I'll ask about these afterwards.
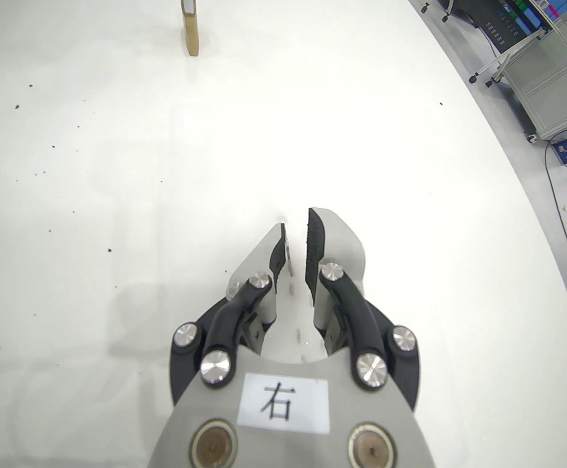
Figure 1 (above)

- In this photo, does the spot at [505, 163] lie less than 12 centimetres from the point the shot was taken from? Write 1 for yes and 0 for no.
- 0
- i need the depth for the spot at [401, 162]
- Roughly 20.8 centimetres.
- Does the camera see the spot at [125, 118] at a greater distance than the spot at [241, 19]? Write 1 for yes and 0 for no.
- 0
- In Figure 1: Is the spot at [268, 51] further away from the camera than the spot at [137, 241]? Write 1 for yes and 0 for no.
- 1
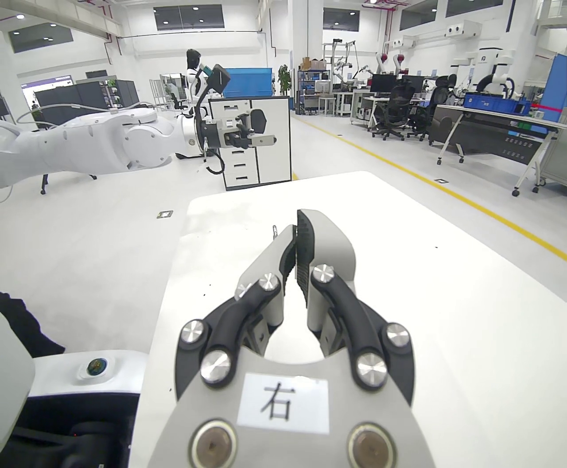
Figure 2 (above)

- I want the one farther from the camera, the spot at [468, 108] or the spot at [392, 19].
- The spot at [392, 19].
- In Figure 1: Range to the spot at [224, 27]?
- Roughly 20.5 centimetres.
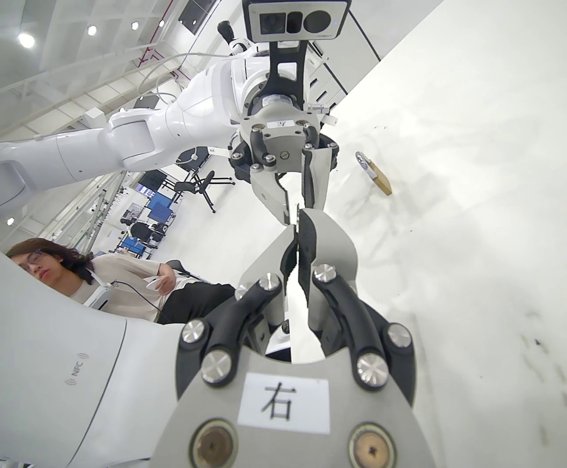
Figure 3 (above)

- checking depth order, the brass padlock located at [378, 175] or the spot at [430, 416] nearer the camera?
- The spot at [430, 416].
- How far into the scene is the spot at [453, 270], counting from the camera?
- Roughly 17.4 centimetres.
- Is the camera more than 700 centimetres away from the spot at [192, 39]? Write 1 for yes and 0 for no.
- 0
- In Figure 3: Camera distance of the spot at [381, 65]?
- Roughly 44.9 centimetres.
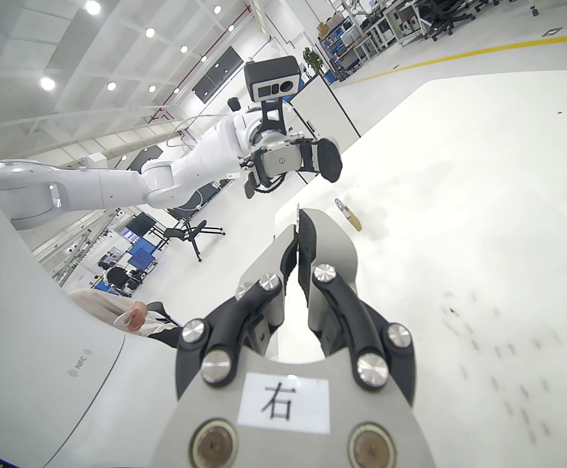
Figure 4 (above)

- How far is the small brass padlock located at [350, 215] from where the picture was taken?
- Roughly 36.0 centimetres.
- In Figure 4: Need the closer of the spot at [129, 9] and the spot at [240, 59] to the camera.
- The spot at [129, 9].
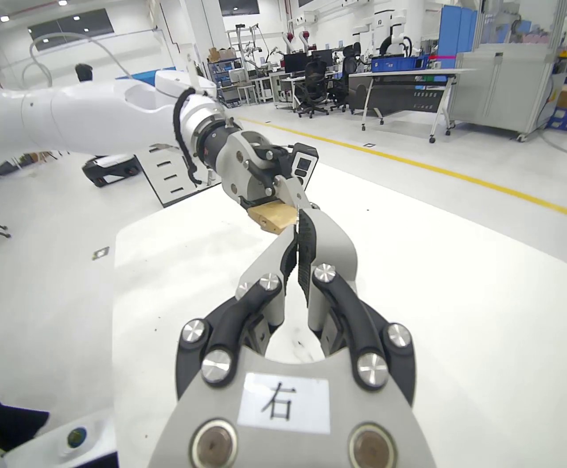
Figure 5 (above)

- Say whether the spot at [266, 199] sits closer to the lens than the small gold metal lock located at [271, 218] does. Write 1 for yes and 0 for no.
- 0
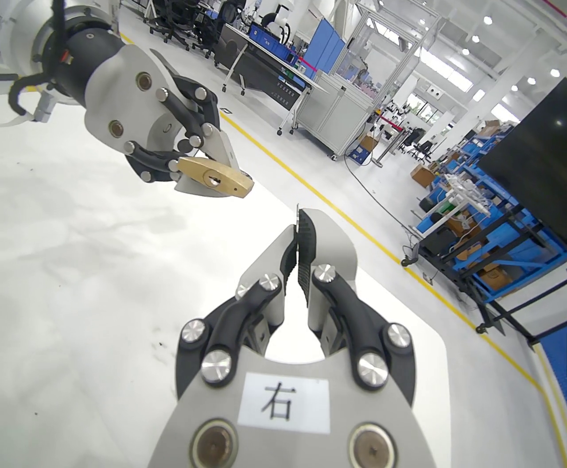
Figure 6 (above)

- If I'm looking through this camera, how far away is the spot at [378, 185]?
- Roughly 324.7 centimetres.
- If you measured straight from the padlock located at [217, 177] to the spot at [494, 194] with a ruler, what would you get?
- Roughly 384.4 centimetres.
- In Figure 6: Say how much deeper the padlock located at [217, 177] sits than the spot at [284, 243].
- Roughly 3.0 centimetres.
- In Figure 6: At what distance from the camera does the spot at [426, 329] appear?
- Roughly 46.3 centimetres.
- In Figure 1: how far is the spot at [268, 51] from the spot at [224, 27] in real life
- Roughly 5.2 centimetres.
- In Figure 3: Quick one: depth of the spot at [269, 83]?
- Roughly 19.6 centimetres.
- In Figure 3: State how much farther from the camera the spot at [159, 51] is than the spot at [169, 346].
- Roughly 451.2 centimetres.
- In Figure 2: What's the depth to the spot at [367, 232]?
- Roughly 45.5 centimetres.
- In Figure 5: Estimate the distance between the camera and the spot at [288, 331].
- Roughly 27.7 centimetres.
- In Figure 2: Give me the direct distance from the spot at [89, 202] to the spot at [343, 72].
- Roughly 614.5 centimetres.
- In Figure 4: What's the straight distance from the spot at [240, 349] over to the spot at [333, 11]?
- Roughly 693.6 centimetres.
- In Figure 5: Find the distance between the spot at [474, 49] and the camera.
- Roughly 209.6 centimetres.
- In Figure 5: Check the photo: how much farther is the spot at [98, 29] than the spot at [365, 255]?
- Roughly 376.7 centimetres.
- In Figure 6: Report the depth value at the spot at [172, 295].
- Roughly 27.3 centimetres.
